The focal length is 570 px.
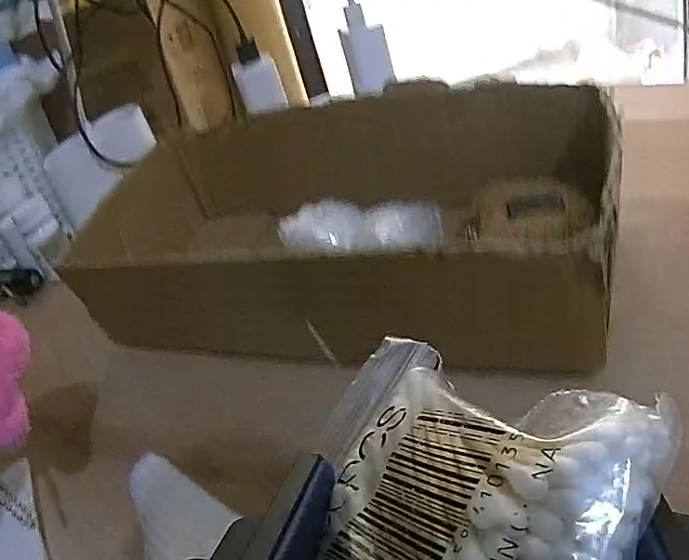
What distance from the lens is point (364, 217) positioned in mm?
265

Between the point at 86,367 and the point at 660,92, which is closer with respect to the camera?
the point at 86,367

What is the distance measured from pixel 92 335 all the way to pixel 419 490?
0.966 feet

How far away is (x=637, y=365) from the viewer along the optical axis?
194mm

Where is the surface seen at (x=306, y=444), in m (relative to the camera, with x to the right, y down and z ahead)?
(-0.016, 0.064, 0.221)

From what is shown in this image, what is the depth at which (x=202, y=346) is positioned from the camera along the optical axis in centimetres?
27.7

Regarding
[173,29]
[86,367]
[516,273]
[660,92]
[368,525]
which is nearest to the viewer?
[368,525]

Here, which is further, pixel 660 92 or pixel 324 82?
pixel 324 82

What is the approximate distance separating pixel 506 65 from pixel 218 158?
1798 millimetres

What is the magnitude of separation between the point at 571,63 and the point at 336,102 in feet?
6.047

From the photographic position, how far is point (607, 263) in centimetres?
16.5

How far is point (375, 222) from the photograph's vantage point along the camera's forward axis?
10.20 inches

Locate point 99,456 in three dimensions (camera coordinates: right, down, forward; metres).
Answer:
(-0.123, 0.082, 0.253)

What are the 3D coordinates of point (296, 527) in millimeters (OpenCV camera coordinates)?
(-10, 43, 95)

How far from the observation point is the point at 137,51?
447 mm

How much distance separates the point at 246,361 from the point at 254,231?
0.343 feet

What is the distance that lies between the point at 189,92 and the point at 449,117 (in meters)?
0.308

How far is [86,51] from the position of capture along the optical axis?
44.3 cm

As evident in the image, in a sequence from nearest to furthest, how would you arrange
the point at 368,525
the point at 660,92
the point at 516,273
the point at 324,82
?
the point at 368,525, the point at 516,273, the point at 660,92, the point at 324,82

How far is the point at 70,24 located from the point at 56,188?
142 millimetres

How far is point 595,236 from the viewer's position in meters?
0.156

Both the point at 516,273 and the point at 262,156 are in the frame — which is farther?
the point at 262,156

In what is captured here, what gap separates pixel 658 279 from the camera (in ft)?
0.729
